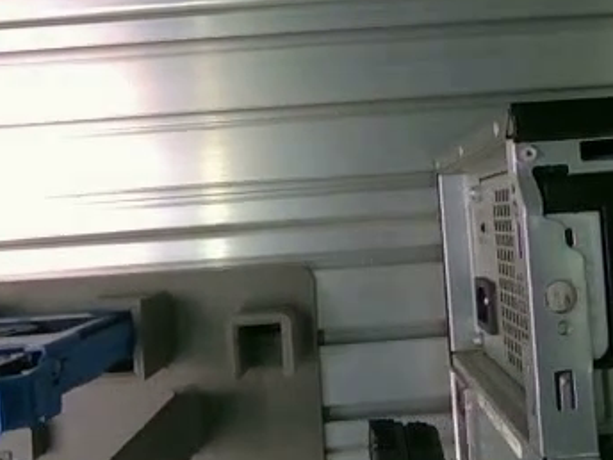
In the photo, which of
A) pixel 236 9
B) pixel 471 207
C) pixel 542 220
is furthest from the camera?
pixel 236 9

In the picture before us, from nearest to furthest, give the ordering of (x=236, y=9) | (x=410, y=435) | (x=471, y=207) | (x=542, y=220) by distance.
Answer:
(x=410, y=435) < (x=542, y=220) < (x=471, y=207) < (x=236, y=9)

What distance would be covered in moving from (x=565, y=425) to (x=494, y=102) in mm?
212

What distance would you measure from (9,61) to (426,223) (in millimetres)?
239

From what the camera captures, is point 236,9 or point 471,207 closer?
point 471,207

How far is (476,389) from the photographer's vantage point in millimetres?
298

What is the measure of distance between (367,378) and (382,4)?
7.84 inches

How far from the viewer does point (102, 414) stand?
0.372m

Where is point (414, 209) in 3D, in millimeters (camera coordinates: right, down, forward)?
(57, -11, 371)

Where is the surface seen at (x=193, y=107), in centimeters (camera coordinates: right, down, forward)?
(-6.0, -6.5, 37.7)

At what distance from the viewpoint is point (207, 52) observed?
37.6cm

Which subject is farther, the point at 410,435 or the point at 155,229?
the point at 155,229

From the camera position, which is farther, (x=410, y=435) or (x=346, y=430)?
(x=346, y=430)

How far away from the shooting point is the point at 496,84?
368 millimetres

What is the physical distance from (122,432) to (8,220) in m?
0.126

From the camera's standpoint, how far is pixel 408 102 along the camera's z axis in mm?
371

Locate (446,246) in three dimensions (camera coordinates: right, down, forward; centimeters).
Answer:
(7.2, 0.9, 36.0)

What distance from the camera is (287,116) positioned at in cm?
37.4

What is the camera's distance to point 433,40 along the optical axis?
1.212 ft

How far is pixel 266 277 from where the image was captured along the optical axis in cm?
37.2

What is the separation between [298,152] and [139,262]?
10.2cm

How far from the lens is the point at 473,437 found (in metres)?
0.323

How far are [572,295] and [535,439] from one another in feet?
0.142
